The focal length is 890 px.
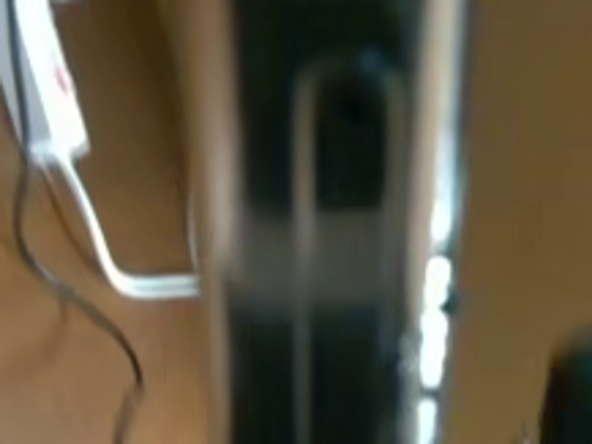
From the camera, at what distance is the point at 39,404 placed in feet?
1.691

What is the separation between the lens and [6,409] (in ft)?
1.587

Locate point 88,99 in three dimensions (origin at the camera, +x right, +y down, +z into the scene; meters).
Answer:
(-0.164, -0.096, 0.726)

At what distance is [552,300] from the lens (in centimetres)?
87.4

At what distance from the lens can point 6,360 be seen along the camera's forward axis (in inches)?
19.63

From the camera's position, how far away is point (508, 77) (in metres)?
0.864

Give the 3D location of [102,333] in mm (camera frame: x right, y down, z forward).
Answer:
(-134, 79, 621)

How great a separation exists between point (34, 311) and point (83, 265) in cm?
8.7

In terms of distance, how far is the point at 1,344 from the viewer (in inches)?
19.59

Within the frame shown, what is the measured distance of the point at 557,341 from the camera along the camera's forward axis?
0.875 m

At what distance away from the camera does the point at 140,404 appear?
0.644 m

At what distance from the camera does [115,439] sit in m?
0.591

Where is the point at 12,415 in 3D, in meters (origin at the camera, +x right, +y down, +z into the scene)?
(-0.154, 0.106, 0.485)
